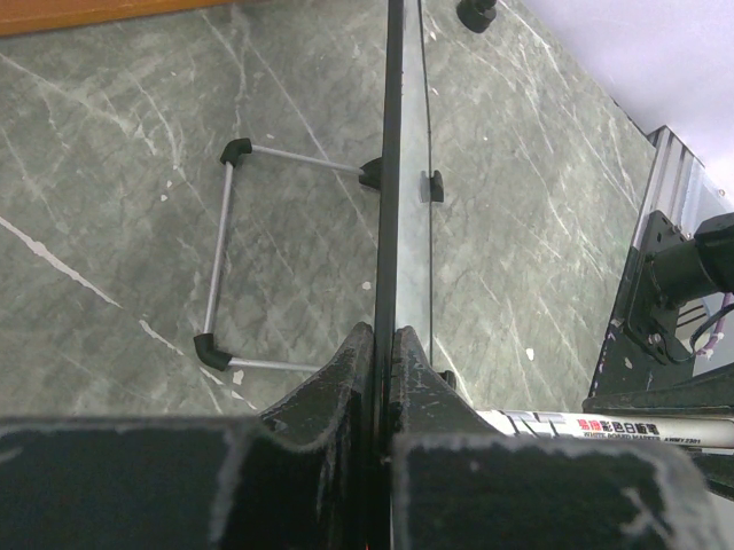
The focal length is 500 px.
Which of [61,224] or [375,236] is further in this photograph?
[375,236]

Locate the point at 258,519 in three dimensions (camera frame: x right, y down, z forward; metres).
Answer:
(-0.009, 0.020, 0.040)

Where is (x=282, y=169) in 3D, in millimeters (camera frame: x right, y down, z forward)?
(-60, -77, 367)

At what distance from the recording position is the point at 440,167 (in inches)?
17.49

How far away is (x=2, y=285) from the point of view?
0.874ft

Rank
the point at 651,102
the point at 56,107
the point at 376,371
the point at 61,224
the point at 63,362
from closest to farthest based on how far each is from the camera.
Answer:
the point at 376,371 < the point at 63,362 < the point at 61,224 < the point at 56,107 < the point at 651,102

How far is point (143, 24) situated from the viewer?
0.357 metres

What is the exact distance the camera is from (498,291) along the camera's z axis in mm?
423

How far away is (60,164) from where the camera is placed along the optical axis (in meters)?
0.300

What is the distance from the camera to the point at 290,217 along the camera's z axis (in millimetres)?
356

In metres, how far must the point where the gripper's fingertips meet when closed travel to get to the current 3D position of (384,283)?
0.018

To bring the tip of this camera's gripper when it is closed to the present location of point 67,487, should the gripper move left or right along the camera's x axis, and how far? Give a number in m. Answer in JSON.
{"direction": "left", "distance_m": 0.026}

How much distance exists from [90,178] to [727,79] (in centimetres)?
73.2

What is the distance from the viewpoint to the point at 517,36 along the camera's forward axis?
58.5cm

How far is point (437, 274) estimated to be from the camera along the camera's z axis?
1.309 feet

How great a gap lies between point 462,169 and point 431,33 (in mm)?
159

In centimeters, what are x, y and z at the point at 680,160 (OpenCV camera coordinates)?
(45.2, -16.5, 67.4)

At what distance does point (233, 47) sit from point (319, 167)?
0.112 meters

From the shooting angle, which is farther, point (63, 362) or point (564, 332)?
point (564, 332)

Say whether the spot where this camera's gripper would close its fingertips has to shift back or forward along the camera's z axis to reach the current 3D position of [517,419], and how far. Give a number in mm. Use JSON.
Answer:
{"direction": "forward", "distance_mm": 30}

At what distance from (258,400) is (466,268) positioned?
20.3 centimetres

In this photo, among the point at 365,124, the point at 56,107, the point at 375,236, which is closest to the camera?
the point at 56,107

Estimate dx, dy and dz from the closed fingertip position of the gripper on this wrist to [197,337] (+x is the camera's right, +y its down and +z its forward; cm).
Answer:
(-10.4, 1.8, 14.7)

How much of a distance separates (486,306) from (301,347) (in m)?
0.167

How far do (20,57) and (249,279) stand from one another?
187mm

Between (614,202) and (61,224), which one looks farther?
(614,202)

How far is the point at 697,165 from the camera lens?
694 mm
